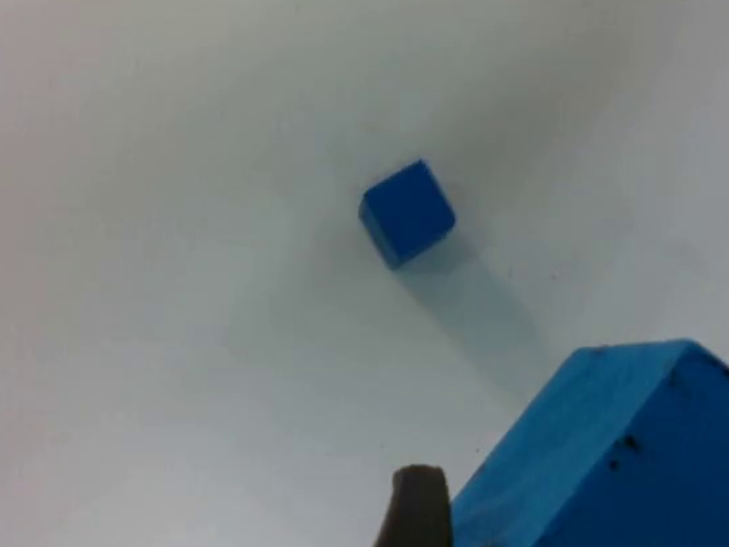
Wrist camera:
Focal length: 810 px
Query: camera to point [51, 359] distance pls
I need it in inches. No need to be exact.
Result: Maybe 13 in.
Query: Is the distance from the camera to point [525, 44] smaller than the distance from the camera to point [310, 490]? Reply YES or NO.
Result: NO
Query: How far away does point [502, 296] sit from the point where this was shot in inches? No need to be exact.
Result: Around 14 in.
